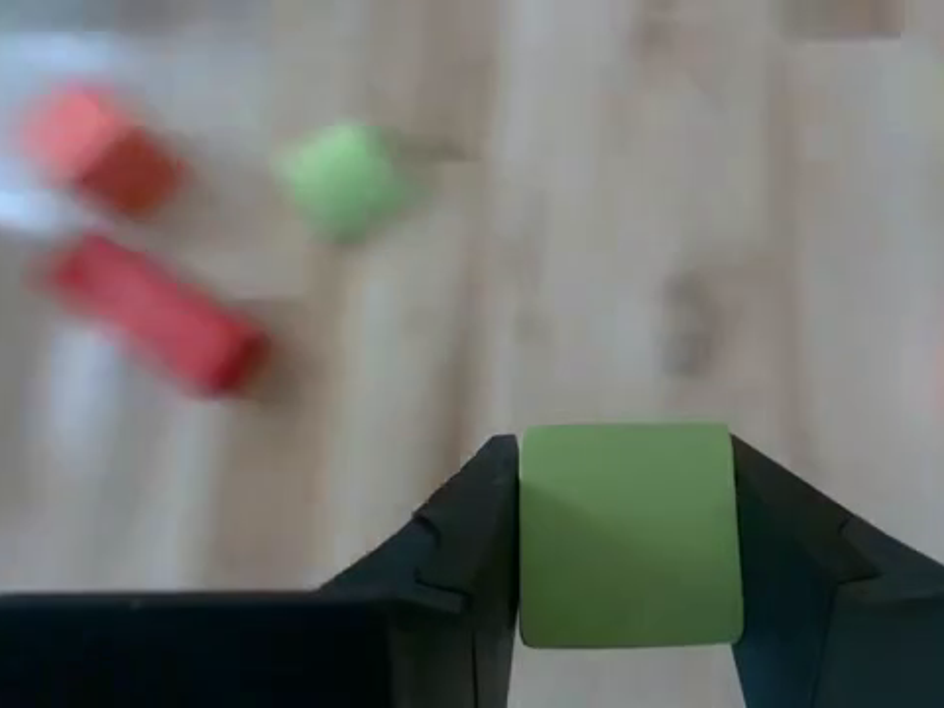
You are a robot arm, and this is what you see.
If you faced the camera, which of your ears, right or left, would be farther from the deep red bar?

left

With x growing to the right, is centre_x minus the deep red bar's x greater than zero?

yes

